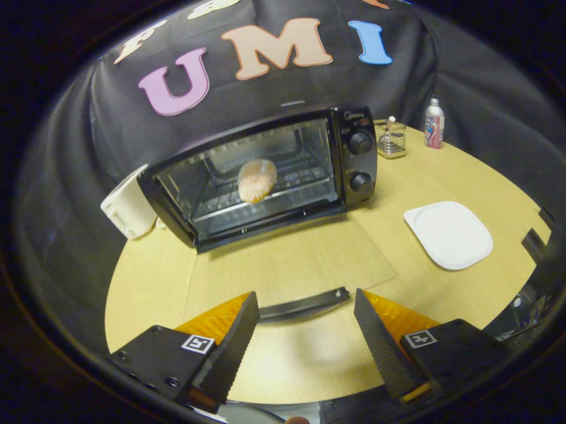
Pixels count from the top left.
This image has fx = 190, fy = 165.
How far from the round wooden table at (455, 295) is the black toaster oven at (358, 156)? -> 26.3cm
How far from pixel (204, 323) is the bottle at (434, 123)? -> 71.6cm
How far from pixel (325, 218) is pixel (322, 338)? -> 20.4cm
